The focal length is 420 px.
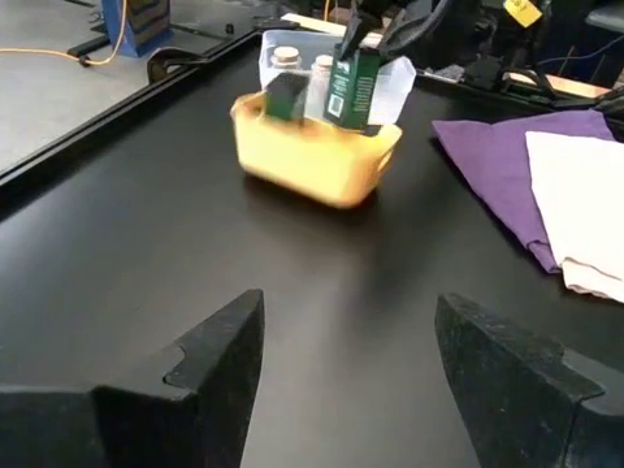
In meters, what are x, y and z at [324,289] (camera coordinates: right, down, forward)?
(0.010, 0.045, 0.344)

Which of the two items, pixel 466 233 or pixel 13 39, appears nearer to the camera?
pixel 466 233

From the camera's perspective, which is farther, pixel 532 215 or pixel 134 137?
pixel 134 137

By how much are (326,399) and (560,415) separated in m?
0.23

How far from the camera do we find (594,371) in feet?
0.21

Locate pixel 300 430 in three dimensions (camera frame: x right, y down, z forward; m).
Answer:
(-0.007, 0.124, 0.262)

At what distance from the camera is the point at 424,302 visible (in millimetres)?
343

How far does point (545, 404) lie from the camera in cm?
6.4

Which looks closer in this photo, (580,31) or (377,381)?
(377,381)

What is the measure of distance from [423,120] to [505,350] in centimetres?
52.5

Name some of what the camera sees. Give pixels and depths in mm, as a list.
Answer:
- orange tray [311,155]: 387 mm

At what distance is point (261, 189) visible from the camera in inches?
16.84

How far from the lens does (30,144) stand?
191.5 cm

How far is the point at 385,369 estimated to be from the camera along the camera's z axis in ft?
0.97

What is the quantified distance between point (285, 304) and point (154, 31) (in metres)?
3.04

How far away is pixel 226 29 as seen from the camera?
303.3 centimetres

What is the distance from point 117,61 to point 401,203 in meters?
2.77

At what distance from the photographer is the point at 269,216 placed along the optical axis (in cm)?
40.0
